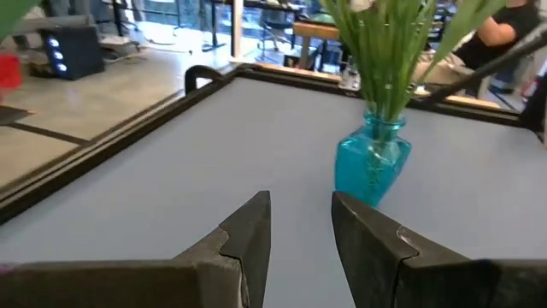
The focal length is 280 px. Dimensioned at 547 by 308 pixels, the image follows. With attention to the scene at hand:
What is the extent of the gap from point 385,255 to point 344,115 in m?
0.582

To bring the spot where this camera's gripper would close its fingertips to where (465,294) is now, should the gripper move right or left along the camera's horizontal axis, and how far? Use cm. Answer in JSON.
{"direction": "right", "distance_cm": 1.8}

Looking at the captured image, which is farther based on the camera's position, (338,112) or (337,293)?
(338,112)

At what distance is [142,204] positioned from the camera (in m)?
0.338

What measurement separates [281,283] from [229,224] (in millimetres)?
217

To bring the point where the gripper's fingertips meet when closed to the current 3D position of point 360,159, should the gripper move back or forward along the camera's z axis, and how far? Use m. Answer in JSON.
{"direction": "forward", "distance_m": 0.195}

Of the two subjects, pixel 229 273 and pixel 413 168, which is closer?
pixel 229 273

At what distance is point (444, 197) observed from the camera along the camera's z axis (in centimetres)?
39.8

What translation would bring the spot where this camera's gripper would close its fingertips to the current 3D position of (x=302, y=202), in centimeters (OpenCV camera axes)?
(2.5, 4.1, 25.7)

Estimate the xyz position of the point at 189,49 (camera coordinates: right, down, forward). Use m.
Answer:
(-1.387, -1.715, 4.401)

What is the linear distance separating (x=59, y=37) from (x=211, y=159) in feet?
11.464

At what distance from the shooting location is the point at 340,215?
0.307 feet

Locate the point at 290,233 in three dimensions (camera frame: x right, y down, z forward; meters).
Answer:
(0.016, 0.088, 0.320)

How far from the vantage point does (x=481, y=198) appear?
1.314ft

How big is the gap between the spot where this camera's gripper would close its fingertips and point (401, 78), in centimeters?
21.5

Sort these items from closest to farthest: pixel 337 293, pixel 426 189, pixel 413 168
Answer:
1. pixel 337 293
2. pixel 426 189
3. pixel 413 168

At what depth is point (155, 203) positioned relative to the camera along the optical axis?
341mm

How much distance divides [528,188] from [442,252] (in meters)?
0.516

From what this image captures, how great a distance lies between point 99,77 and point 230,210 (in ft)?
11.737

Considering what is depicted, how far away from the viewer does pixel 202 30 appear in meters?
4.536

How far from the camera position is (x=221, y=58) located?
409.8 cm

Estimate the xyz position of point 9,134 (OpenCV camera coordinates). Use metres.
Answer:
(-1.963, -0.162, 2.021)

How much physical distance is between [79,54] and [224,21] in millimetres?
2103

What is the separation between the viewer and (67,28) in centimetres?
291.8

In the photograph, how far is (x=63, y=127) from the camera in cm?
216.1

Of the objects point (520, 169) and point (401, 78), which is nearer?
point (401, 78)

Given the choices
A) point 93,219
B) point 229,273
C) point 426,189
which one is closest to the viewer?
point 229,273
